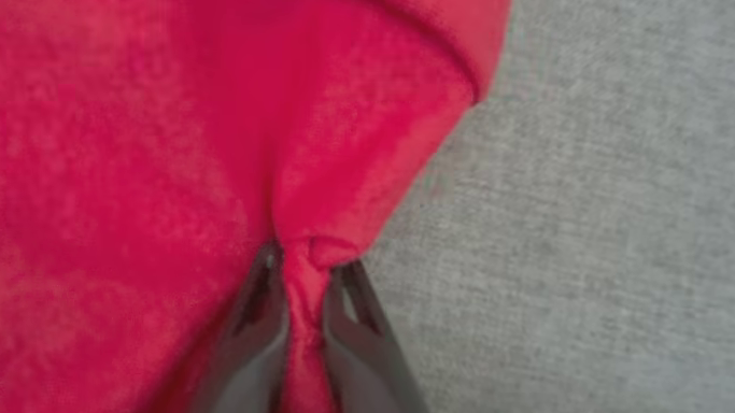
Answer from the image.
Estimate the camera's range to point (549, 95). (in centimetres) 11.0 centimetres
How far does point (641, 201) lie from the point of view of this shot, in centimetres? 11.1 centimetres
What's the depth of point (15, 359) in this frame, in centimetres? 8.5 centimetres
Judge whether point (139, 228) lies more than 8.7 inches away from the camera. no
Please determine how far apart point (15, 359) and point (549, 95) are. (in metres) 0.111 metres
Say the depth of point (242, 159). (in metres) 0.096 metres
